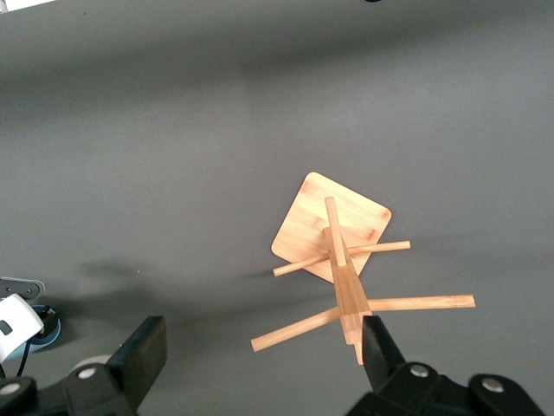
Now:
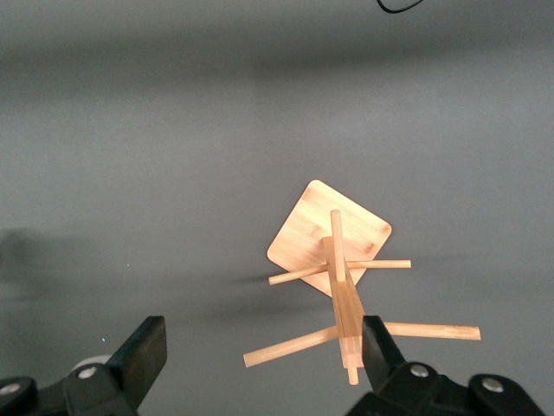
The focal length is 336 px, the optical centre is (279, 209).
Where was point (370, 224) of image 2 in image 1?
[369, 211]
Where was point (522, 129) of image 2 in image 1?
[512, 104]
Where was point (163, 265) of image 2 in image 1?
[172, 268]
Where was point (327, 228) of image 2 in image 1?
[326, 217]
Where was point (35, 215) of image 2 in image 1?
[46, 230]
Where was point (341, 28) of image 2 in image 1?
[324, 21]
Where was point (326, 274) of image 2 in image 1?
[328, 261]
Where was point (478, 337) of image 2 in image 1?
[473, 304]
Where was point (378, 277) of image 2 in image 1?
[380, 261]
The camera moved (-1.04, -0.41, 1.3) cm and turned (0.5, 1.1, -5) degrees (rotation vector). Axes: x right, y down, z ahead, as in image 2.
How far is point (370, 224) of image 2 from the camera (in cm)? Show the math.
In image 1: (369, 211)
Lens distortion: small
Without the rotation = (369, 211) rotated by (-0.5, -1.1, 5) degrees = (362, 221)
Shift in x = 362 - 370 = -8 px, too small to triangulate
Depth by eye ≈ 56.9 cm
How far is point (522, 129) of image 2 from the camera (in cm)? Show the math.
In image 1: (512, 104)
Lens distortion: small
Without the rotation = (512, 104) rotated by (-0.5, -1.1, 5) degrees = (510, 129)
Shift in x = 510 - 522 = -12 px
Pixels from centre = 510 - 279 = 231 px
Depth = (focal length * move right - pixels from centre * move ahead) / shift = (336 * (-1.04) - 231 * 1.3) / (-12) = (-349.44 - 300.3) / (-12) = -649.74 / (-12) = 54.1 cm
